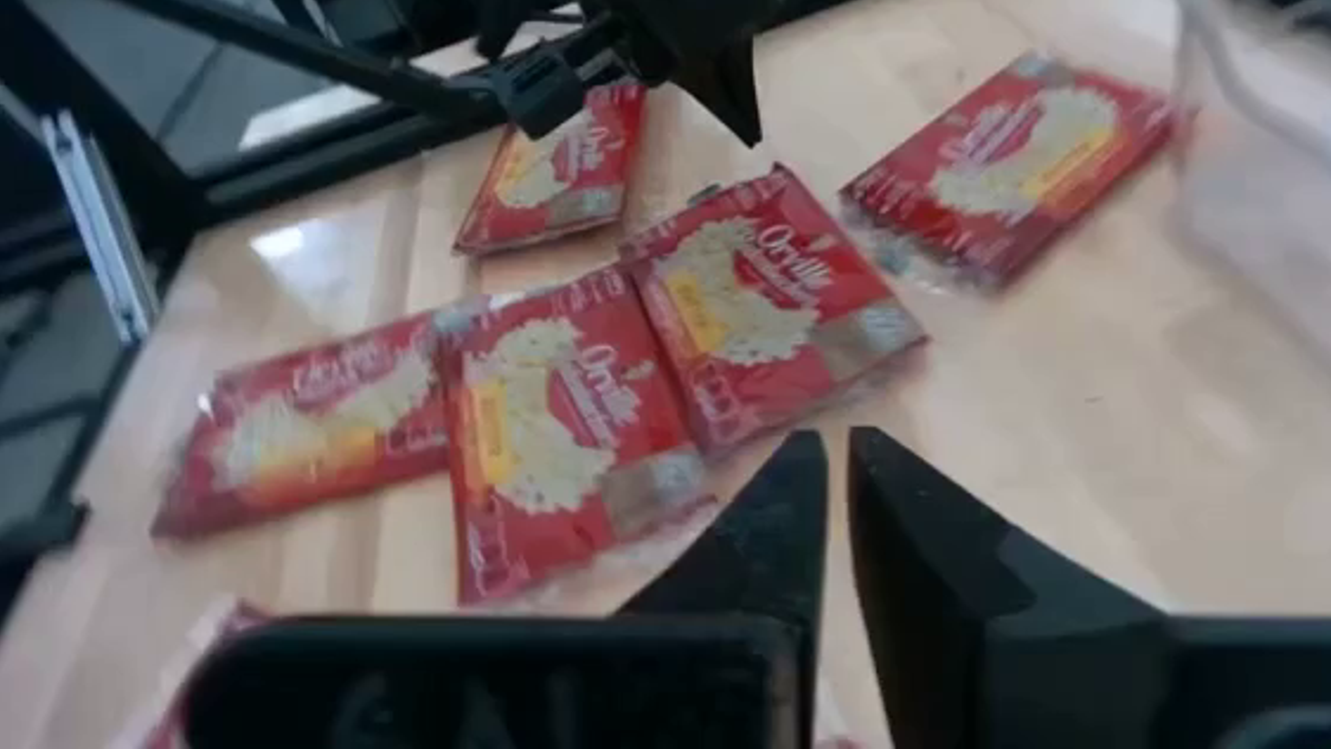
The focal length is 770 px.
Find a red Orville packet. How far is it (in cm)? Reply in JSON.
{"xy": [777, 314], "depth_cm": 34.9}
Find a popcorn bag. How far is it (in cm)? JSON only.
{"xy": [576, 461], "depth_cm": 31.7}
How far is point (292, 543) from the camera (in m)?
0.34
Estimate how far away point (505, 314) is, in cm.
38.8
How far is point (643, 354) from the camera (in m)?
0.35
